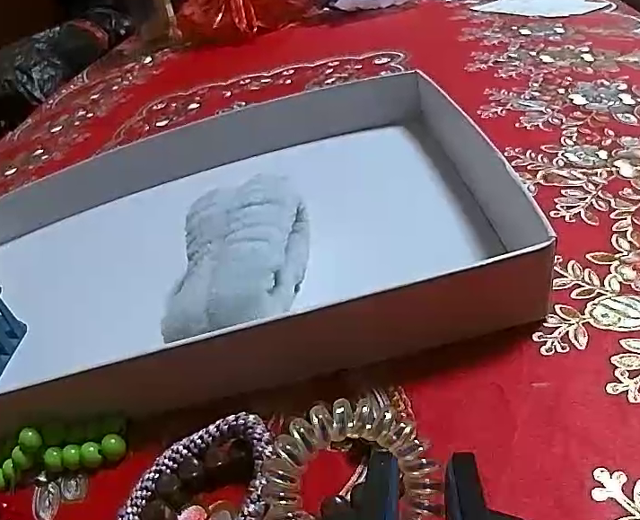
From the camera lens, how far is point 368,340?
18.3cm

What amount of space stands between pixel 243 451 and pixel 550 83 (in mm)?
346

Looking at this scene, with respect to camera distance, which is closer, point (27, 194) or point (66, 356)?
point (66, 356)

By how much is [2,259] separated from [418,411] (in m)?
0.33

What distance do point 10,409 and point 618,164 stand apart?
311 mm

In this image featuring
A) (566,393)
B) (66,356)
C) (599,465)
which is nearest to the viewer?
(599,465)

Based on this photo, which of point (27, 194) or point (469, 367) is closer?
point (469, 367)

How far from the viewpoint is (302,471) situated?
0.15 meters

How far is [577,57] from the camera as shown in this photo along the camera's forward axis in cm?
42.1

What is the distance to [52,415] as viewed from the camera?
187mm

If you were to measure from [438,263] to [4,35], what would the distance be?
136.5cm

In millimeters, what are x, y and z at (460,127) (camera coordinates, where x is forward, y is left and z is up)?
(271, -70, 69)

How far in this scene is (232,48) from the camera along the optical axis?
27.32 inches

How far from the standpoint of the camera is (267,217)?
213mm

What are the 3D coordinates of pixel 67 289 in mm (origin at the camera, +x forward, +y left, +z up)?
(289, 143, -13)

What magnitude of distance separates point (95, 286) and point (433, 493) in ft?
0.73

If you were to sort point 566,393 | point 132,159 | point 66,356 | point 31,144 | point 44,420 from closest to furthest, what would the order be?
point 566,393, point 44,420, point 66,356, point 132,159, point 31,144

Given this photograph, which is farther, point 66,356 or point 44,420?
point 66,356

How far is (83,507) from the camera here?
17.0 centimetres

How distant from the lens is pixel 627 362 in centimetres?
16.4

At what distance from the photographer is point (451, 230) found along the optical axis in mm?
246

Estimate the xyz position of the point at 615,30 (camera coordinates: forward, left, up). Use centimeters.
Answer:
(48.4, -29.4, 25.2)
